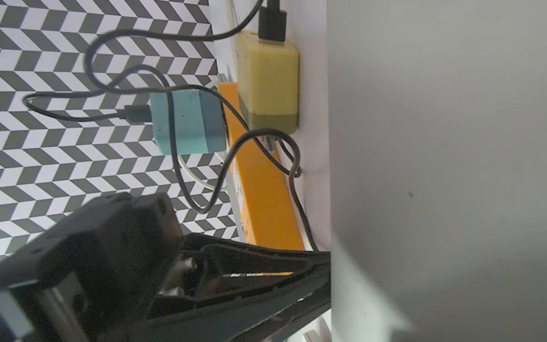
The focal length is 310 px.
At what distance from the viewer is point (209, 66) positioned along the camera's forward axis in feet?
2.04

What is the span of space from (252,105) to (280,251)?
0.07 m

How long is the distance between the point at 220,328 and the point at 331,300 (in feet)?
0.16

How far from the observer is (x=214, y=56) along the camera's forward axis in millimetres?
618

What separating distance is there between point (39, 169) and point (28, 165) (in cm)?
1.4

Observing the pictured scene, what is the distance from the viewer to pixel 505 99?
43mm

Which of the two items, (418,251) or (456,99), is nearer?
(456,99)

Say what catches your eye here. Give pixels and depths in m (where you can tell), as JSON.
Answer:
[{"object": "yellow-green adapter", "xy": [267, 87], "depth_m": 0.166}, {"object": "teal adapter", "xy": [187, 122]}, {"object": "orange power strip", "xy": [267, 201], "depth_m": 0.222}]

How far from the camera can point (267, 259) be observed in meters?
0.17

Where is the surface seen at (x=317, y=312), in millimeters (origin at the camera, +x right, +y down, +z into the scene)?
(22, 64, 147)

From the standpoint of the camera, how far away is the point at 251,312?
13.5 cm

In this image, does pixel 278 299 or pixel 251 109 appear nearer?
pixel 278 299

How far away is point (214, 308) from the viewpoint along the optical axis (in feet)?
0.43

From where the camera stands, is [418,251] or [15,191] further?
[15,191]

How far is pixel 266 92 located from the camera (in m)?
0.17

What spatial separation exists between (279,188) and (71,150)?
509 millimetres

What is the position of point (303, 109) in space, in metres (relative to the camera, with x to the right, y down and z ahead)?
(0.018, -0.030, 0.164)

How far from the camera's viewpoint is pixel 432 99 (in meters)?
0.06
